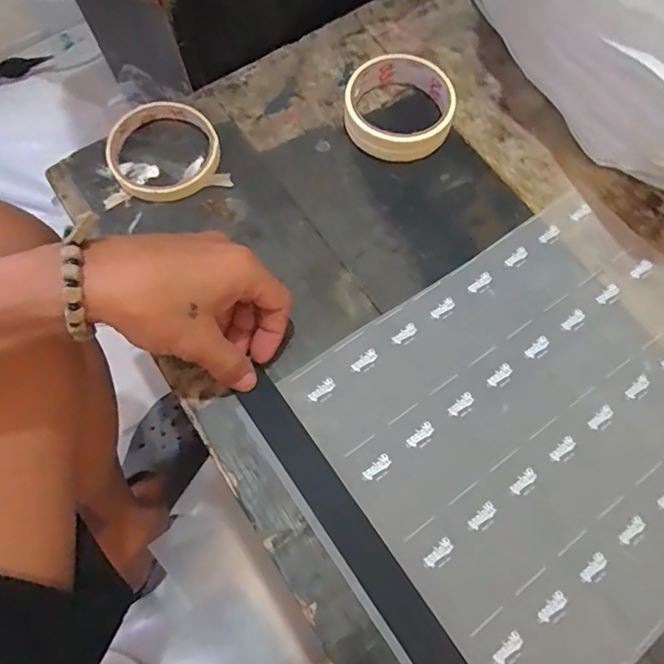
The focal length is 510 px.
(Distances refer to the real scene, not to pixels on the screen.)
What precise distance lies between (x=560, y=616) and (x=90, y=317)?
1.028ft

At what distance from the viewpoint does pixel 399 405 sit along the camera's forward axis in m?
0.348

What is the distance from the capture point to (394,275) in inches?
15.18

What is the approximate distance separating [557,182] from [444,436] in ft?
0.770

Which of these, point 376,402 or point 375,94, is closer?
point 376,402

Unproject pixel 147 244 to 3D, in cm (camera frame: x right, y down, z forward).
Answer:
(-10.2, -4.9, 28.4)

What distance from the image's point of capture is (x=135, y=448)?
0.680m

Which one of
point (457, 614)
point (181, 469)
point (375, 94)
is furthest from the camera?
point (181, 469)

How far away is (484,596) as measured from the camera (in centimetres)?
30.6

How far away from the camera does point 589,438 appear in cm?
34.4

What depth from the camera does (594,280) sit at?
0.384 meters

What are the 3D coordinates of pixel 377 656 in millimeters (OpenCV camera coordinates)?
(26, 185, 292)

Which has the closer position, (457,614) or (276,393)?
(457,614)

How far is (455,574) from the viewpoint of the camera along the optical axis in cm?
31.0

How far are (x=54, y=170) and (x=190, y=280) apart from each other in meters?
0.227

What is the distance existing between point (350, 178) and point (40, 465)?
0.314 m

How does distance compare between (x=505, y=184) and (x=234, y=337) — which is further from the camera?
(x=505, y=184)

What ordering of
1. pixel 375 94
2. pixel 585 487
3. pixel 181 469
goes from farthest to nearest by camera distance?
pixel 181 469 → pixel 375 94 → pixel 585 487

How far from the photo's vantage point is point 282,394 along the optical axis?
34.8 cm

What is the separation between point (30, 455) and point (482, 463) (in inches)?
12.05

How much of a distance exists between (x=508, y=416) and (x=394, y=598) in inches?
5.39

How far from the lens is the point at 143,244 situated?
28.3 centimetres

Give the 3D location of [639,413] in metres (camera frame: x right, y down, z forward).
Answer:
(0.211, 0.056, 0.349)
